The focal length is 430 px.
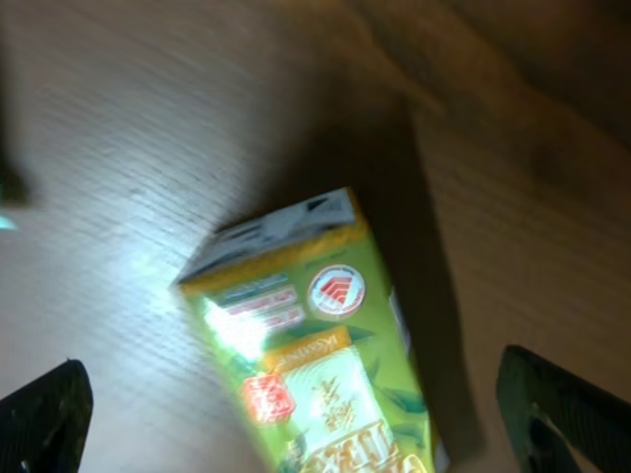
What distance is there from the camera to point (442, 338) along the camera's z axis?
16.2 cm

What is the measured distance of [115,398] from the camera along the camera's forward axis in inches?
6.75

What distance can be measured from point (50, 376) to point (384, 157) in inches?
4.26

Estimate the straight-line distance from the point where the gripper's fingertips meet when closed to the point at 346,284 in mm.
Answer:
28

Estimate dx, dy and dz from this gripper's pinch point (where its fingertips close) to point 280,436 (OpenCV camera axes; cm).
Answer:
(-0.2, 1.9, 1.7)

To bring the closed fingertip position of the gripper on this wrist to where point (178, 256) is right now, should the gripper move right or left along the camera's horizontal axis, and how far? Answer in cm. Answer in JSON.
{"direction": "left", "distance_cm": 4.2}

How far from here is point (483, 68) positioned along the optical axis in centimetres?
13.0

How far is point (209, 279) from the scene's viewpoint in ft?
0.34

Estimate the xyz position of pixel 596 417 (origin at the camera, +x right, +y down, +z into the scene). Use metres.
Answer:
(0.044, 0.028, 0.069)

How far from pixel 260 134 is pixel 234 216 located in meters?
0.03

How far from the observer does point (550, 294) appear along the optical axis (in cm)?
15.6

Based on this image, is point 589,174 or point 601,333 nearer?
point 589,174

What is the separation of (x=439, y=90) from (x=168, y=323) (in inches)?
4.91

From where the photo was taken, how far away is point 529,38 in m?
0.13

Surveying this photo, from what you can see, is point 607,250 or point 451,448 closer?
point 607,250

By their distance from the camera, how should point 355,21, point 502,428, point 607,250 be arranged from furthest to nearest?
point 502,428
point 607,250
point 355,21

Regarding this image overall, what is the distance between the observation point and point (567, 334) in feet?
0.53

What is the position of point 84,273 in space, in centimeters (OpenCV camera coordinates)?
(-8.6, 1.4, 15.2)

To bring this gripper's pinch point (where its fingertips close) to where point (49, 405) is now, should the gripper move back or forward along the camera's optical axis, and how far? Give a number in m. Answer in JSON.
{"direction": "back", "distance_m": 0.018}

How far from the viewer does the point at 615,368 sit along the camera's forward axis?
0.545 ft

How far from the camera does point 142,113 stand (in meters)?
0.13

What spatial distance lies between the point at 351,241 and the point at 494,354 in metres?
0.10

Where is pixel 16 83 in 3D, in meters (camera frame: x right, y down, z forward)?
(-0.096, -0.049, 0.129)

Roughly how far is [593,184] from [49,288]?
0.634 feet

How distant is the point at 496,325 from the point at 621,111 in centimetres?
7.9

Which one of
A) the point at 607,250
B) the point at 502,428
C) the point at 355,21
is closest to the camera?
the point at 355,21
